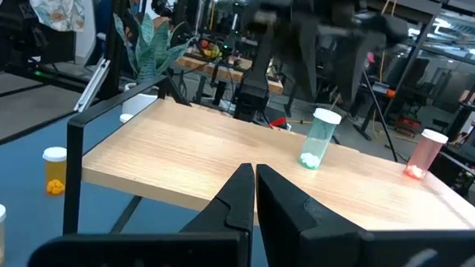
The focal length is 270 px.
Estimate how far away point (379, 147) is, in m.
4.142
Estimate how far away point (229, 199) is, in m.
0.073
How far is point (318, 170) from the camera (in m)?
0.291
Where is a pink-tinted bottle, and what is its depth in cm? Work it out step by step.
Position in the image: (421, 153)
Edges: (413, 178), (436, 132)
Span in the image = √((436 - 413)² + (178 - 132)²) = 51 px
Physical span ≈ 6.5 cm
Depth = focal length · physical span / span in the image = 270 · 6.5 / 51 = 34.4 cm
